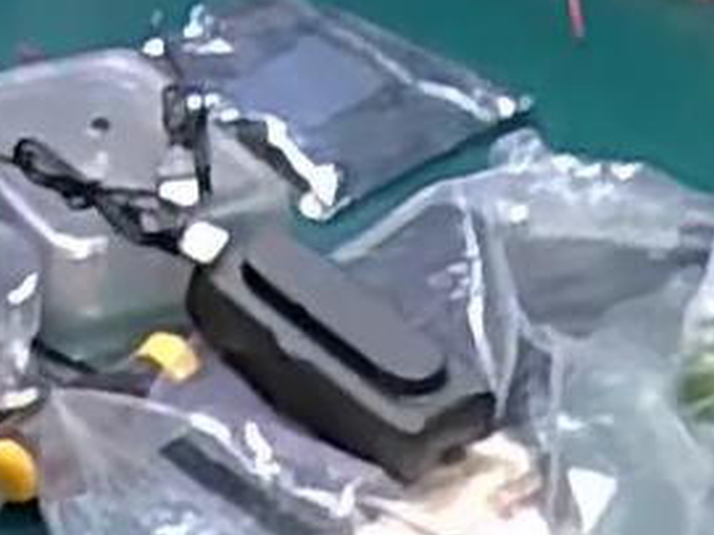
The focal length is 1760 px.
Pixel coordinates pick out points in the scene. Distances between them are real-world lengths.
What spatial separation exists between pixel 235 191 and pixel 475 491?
0.14 m

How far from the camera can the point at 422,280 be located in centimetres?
62.8

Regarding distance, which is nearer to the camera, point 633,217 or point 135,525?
point 135,525

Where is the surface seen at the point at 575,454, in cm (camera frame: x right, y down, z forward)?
(7.2, 6.2, 59.4)

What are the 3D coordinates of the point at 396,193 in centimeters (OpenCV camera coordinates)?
(1.6, -3.1, 73.0)

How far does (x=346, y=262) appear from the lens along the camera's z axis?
641 mm

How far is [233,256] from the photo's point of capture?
59.7 centimetres

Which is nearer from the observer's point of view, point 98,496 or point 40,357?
point 98,496

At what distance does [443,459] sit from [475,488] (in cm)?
1.3

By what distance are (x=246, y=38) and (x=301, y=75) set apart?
46mm

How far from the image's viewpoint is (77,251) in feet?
1.97

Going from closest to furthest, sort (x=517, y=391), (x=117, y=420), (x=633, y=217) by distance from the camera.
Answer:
(x=117, y=420)
(x=517, y=391)
(x=633, y=217)

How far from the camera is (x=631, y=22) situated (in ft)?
3.07

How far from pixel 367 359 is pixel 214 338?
0.169 feet

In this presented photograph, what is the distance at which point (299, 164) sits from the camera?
737 millimetres

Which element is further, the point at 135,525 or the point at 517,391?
the point at 517,391

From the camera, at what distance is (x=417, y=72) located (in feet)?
2.75

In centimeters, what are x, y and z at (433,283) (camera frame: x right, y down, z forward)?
(2.7, 0.5, 62.8)

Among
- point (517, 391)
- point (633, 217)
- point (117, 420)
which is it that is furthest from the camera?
point (633, 217)

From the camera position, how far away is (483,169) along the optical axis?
731 mm

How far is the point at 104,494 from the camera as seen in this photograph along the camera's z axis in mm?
534

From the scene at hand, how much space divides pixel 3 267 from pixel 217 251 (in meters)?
0.08

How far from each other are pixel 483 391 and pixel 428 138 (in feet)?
0.76
